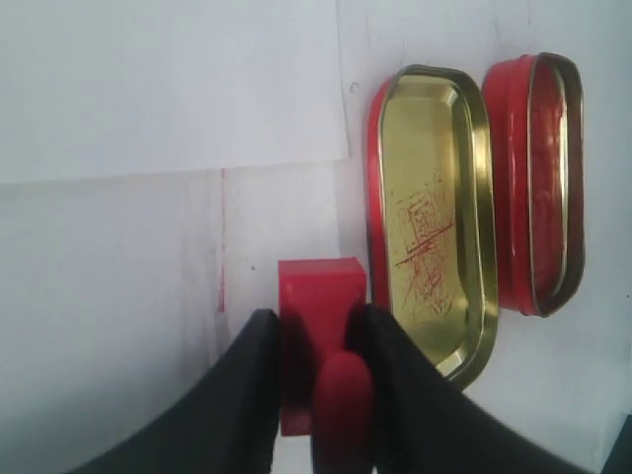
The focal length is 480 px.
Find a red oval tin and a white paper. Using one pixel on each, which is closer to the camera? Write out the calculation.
Red oval tin: at (527, 197), depth ≈ 22.9 cm
White paper: at (123, 86), depth ≈ 11.4 cm
Compare the depths: 11.4 < 22.9
Answer: white paper
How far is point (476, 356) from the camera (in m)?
0.23
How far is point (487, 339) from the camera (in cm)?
23.1
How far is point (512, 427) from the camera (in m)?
0.27
